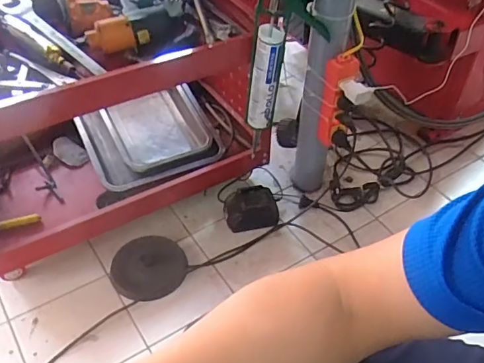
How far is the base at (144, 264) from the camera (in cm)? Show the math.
Endpoints: (109, 268), (188, 268)
Physical size ≈ 16.8 cm
Apparent size = 188 - 109 = 79 px
Focal length ≈ 470 px
Depth = focal length × physical size / apparent size = 470 × 16.8 / 79 = 99.9 cm
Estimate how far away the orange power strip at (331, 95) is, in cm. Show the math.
Endpoints: (353, 54), (323, 145)
Physical size ≈ 19.8 cm
Apparent size = √((353 - 323)² + (145 - 54)²) = 96 px
Depth = focal length × physical size / apparent size = 470 × 19.8 / 96 = 96.9 cm
